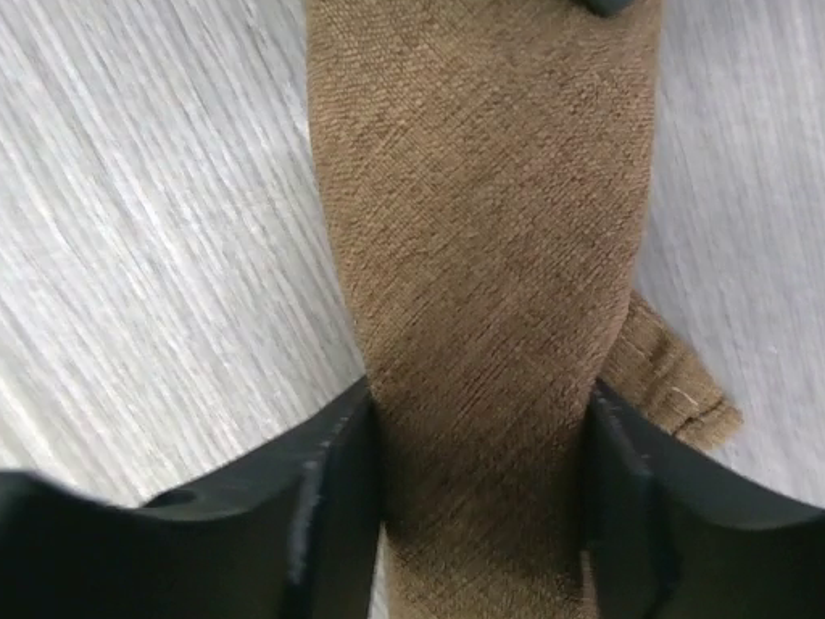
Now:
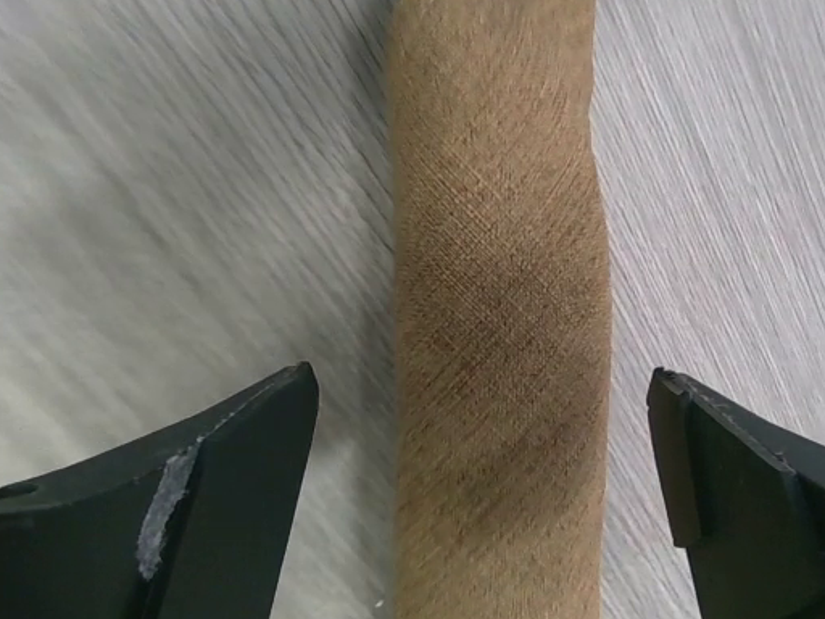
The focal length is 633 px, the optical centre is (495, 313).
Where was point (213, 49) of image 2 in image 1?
[217, 8]
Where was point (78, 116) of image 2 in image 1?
[59, 65]
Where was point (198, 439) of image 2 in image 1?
on the gripper
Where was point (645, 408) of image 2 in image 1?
hidden
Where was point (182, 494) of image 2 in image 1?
on the gripper
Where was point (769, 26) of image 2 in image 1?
out of view
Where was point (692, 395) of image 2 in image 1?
on the gripper
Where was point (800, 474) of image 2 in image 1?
on the gripper
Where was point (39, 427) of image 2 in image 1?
out of view
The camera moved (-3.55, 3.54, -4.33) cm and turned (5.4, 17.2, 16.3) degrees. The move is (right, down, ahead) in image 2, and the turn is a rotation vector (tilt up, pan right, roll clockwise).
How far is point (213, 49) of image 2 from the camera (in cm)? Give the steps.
In image 1: (217, 8)
Lens distortion: small
Without the rotation = (217, 8) rotated by (-5.4, -17.2, -16.3) degrees = (-122, 154)
Shift in x = -122 − 213 = -335 px
Pixels from centre = -122 − 495 = -617 px
Depth = (focal length × move right − pixels from centre × move ahead) ÷ shift = (633 × (-3.55) − (-617) × (-4.33)) ÷ (-335) = (-2247.15 − 2671.61) ÷ (-335) = -4918.76 ÷ (-335) = 14.7 cm
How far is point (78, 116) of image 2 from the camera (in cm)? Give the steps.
In image 1: (59, 65)
Lens distortion: small
Without the rotation = (59, 65) rotated by (-5.4, -17.2, -16.3) degrees = (-356, 263)
Shift in x = -356 − 78 = -434 px
Pixels from centre = -356 − 495 = -851 px
Depth = (focal length × move right − pixels from centre × move ahead) ÷ shift = (633 × (-3.55) − (-851) × (-4.33)) ÷ (-434) = (-2247.15 − 3684.83) ÷ (-434) = -5931.98 ÷ (-434) = 13.7 cm
